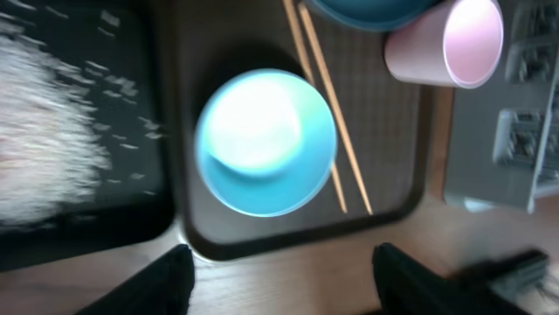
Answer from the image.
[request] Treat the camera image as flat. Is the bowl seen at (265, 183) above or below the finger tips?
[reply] In the camera image, the bowl seen at (265, 183) is above the finger tips.
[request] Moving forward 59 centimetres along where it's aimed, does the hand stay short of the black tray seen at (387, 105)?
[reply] No
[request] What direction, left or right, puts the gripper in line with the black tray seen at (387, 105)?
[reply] Right!
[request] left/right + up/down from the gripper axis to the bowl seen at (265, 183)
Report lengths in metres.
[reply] You'd move 0.016 metres left and 0.074 metres down.
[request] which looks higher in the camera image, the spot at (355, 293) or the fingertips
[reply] In the camera image, the fingertips appear higher than the spot at (355, 293).
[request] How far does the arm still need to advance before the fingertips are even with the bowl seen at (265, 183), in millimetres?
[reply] I'd say 170 millimetres.
